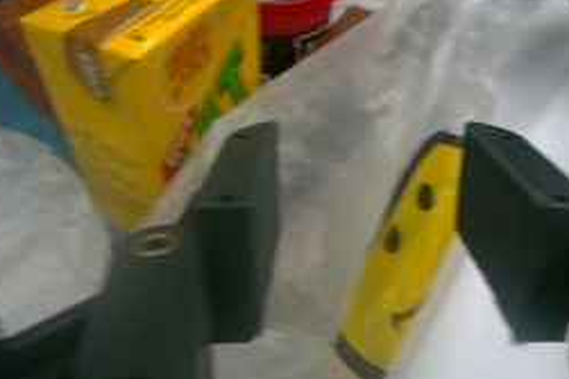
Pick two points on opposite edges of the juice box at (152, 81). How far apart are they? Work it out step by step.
Actual size ~ 7.7 cm
Edges: (61, 130), (260, 25)
Size in the image = sqrt((260 - 61)**2 + (130 - 25)**2) = 225 px
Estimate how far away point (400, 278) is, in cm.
17.6
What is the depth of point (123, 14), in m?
0.140
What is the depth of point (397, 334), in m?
0.182
